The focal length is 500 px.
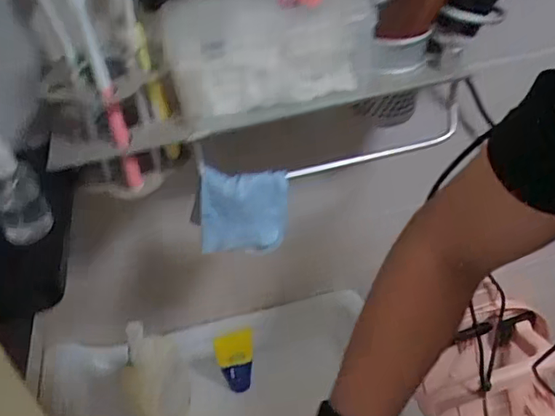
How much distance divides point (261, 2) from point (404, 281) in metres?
0.274

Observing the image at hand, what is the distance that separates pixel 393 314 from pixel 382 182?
26.7 centimetres

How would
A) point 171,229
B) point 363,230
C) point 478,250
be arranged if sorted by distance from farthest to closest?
point 363,230
point 171,229
point 478,250

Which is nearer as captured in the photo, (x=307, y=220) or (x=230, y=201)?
(x=230, y=201)

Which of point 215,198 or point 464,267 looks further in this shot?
point 215,198

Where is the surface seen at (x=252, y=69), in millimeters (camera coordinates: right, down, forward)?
(-22, -117, 417)

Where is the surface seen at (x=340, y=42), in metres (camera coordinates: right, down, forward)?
(0.053, -0.142, 0.430)

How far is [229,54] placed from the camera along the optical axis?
39.4cm

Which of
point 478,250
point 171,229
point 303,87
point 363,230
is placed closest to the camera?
point 478,250

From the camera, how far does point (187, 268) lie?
0.670 m

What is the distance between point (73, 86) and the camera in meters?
0.410

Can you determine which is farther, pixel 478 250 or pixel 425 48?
pixel 425 48

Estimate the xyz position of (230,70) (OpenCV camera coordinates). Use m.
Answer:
(-0.039, -0.114, 0.410)

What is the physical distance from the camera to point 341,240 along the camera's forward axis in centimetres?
70.4

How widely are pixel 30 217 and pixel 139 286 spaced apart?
29.8cm

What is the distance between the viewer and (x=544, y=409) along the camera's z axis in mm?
989

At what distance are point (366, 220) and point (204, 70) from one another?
1.199 feet

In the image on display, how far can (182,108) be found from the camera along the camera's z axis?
1.402 ft

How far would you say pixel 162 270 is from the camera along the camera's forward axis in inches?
26.03

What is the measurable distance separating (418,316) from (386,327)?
0.091 feet

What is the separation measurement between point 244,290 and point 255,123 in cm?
34.6

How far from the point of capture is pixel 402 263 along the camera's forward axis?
1.357 ft

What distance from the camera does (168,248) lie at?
25.06 inches
